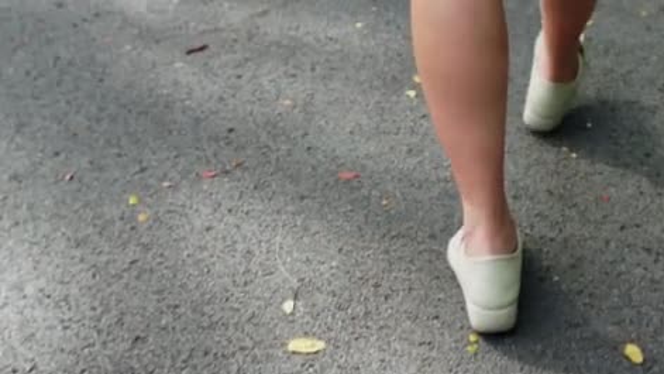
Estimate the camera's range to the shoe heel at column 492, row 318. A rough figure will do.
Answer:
Its depth is about 165 cm.
